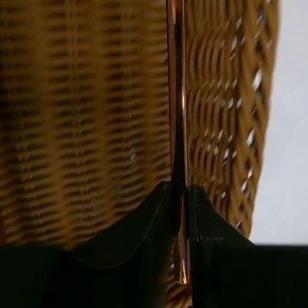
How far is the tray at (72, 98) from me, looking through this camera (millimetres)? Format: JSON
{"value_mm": 179}
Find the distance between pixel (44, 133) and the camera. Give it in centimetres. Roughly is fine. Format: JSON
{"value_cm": 18}
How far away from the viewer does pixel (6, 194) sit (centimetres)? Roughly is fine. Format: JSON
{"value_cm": 18}
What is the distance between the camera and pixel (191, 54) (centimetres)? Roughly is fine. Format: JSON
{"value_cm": 18}
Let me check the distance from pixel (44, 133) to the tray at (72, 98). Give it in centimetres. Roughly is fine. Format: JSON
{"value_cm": 2}
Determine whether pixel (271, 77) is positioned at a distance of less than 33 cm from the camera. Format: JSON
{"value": true}
